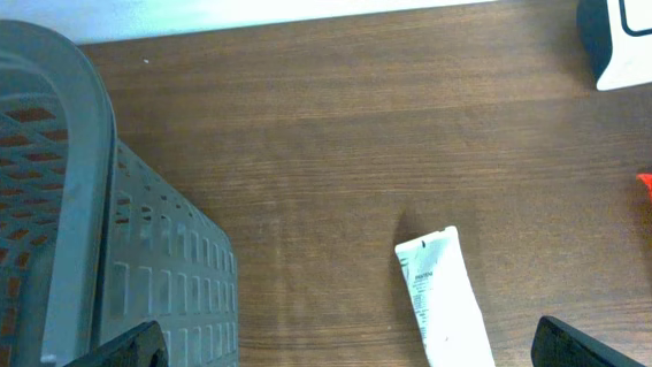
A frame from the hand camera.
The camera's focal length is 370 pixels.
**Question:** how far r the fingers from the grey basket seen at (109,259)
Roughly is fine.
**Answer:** 11 cm

